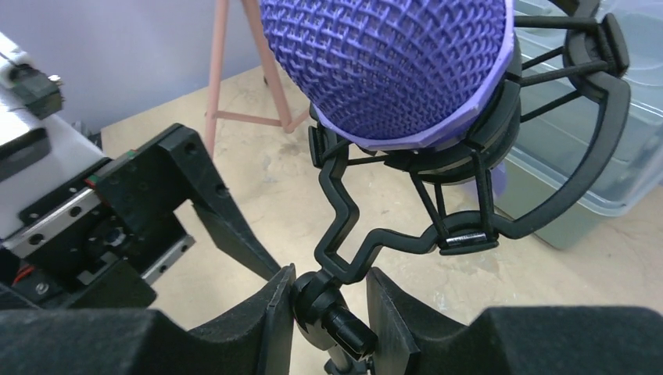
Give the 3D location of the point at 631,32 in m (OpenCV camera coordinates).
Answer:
(0.284, -0.154, 0.325)

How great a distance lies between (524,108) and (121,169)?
0.35 metres

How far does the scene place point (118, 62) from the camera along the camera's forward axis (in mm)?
637

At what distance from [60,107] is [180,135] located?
0.06 m

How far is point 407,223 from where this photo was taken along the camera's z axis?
0.46 metres

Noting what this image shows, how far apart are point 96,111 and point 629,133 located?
837 mm

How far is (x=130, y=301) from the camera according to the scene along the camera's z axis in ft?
0.69

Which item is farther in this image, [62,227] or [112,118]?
[112,118]

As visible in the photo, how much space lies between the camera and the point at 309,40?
7.8cm

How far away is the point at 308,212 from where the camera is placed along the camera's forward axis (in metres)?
0.49

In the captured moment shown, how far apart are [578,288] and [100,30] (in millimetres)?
825

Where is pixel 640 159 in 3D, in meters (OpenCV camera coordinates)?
(0.261, -0.027, 0.289)

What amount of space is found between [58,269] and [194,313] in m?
0.26

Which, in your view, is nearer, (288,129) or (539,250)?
(539,250)

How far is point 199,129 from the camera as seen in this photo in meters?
0.64

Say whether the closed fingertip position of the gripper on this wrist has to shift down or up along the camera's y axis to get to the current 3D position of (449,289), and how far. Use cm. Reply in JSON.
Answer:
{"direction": "down", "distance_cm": 8.0}

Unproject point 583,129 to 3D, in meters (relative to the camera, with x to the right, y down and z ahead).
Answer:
(0.225, -0.057, 0.307)

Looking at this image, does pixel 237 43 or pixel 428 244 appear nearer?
pixel 428 244

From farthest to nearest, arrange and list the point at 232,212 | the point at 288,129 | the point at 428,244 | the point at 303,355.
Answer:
the point at 288,129 > the point at 303,355 > the point at 232,212 > the point at 428,244

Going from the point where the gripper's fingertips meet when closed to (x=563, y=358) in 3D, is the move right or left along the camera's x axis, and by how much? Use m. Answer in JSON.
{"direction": "right", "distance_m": 0.023}

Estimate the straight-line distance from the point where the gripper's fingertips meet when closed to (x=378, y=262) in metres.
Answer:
0.30

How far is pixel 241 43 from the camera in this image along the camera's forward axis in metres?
0.71

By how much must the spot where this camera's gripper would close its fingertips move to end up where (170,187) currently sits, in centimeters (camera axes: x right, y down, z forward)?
(-10.4, -3.9, 6.8)

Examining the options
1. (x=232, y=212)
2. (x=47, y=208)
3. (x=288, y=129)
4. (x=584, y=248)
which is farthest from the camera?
(x=288, y=129)

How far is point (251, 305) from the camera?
94 mm

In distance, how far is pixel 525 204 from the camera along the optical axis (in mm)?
398

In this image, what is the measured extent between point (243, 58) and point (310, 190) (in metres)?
0.40
